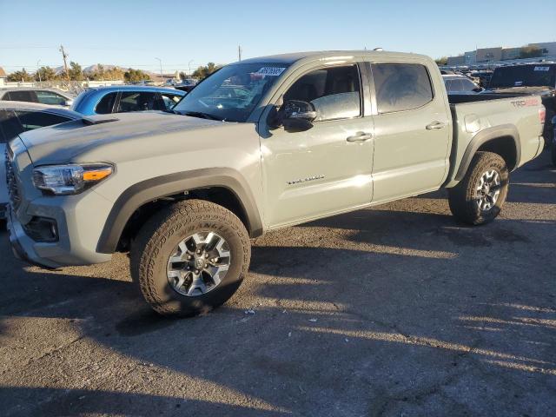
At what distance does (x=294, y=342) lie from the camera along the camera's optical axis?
319cm

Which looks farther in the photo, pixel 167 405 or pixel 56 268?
pixel 56 268

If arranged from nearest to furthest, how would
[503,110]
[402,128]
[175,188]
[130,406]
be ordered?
[130,406] → [175,188] → [402,128] → [503,110]

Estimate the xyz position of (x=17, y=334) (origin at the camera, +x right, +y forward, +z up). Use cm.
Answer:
(-192, 337, -93)

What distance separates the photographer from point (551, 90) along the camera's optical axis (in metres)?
9.80

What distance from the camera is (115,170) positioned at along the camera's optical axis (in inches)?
120

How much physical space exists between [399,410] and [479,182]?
361 centimetres

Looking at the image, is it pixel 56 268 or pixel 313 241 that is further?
pixel 313 241

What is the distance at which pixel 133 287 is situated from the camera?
4.10 meters

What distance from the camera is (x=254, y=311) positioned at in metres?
3.64

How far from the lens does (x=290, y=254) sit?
15.7 feet

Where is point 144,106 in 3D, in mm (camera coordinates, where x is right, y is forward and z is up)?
(-2586, 8867, 1980)

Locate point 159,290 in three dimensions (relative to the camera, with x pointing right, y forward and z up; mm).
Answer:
(-864, 3330, -598)

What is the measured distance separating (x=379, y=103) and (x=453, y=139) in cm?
111

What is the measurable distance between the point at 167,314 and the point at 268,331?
79 centimetres

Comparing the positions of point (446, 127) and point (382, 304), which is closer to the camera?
point (382, 304)

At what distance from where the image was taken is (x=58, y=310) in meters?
3.72

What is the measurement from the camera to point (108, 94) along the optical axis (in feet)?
27.0

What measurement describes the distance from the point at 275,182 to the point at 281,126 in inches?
18.2

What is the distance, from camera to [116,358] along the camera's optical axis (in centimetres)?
305

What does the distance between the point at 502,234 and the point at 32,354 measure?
4.87 metres

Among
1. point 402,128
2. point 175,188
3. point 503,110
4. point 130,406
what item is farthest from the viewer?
point 503,110

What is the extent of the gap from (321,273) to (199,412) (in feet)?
6.71
